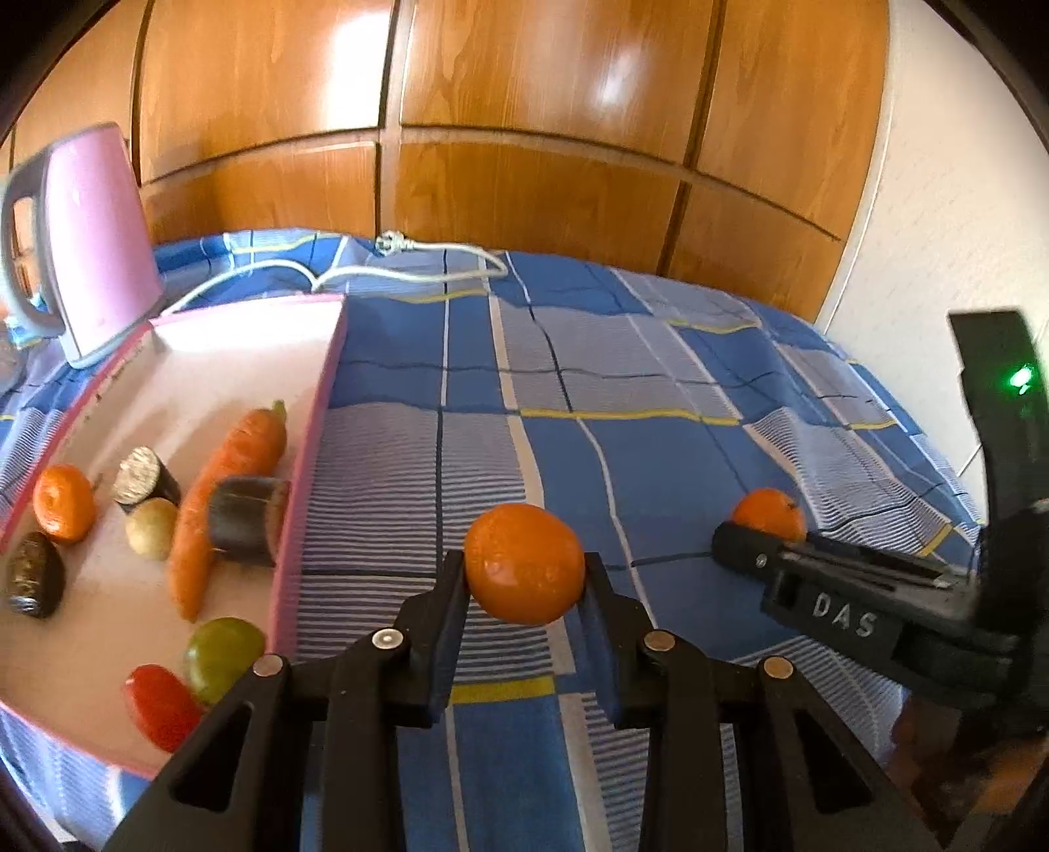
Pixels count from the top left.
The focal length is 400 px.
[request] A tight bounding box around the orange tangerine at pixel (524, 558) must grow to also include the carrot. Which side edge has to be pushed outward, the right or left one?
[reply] Left.
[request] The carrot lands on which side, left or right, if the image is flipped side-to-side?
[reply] Right.
